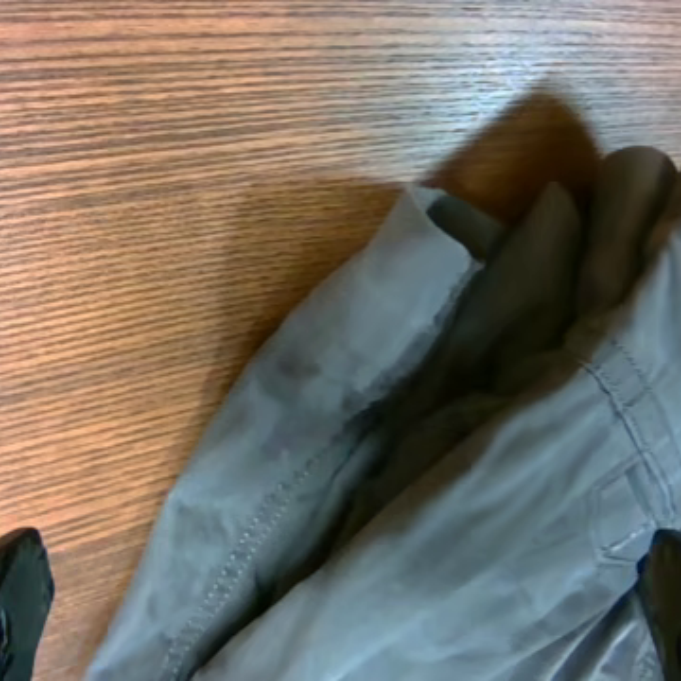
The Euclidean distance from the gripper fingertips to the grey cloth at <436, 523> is 7.3 cm.
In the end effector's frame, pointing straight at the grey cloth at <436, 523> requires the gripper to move down.
